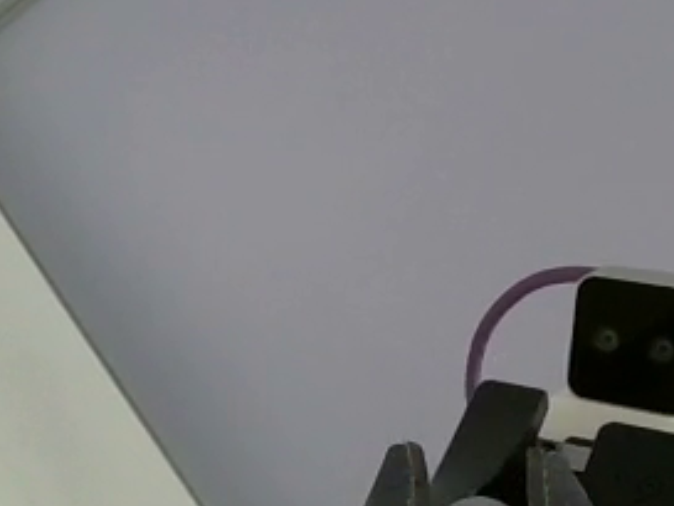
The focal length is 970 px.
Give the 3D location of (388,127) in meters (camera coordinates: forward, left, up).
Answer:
(0.899, -0.049, 0.113)

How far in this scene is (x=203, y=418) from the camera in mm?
926

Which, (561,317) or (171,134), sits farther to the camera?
(171,134)

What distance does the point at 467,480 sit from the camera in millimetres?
236

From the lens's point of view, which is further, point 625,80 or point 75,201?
point 75,201

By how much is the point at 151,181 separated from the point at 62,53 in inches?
6.11

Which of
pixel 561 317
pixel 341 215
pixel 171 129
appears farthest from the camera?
pixel 171 129

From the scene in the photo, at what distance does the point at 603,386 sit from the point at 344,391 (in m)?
0.605

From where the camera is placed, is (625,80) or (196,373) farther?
(196,373)

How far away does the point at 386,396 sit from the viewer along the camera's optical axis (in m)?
0.876

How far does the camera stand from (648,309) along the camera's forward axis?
28.7 cm

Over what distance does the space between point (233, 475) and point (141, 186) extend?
287 millimetres

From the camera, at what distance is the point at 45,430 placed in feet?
2.342

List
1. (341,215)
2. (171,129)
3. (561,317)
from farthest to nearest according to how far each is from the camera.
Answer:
1. (171,129)
2. (341,215)
3. (561,317)

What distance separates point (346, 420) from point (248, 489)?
4.55 inches

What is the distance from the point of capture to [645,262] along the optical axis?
81.6 cm

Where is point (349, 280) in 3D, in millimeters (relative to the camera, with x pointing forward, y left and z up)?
(897, -13, -26)

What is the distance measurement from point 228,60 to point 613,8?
35.9 cm

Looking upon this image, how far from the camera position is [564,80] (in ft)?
2.803

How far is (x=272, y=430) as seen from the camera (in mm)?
905

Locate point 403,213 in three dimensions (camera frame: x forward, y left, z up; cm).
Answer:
(88.7, -6.2, 3.5)

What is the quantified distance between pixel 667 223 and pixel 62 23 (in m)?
0.606

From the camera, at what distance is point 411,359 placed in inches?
34.34
